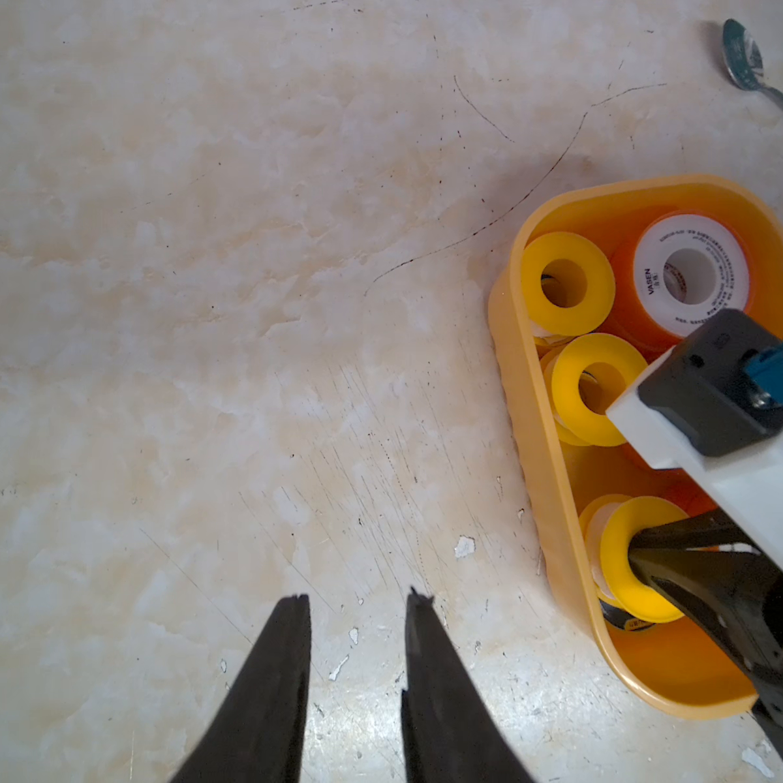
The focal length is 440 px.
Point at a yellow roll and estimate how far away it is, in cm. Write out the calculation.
Pixel: (566, 270)
Opposite edges: (556, 232), (579, 334)
Size in pixels = √((579 − 556)² + (334 − 232)²) = 105 px
True size ≈ 5.5 cm
Distance from the camera = focal length × true size ÷ size in pixels = 440 × 5.5 ÷ 105 = 23.0 cm
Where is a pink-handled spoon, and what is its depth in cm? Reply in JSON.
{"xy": [744, 63], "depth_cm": 32.3}
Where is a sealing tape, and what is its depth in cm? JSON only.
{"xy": [684, 275], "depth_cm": 25.6}
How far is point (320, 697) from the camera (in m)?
0.243
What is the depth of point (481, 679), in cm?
24.9
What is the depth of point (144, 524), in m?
0.252
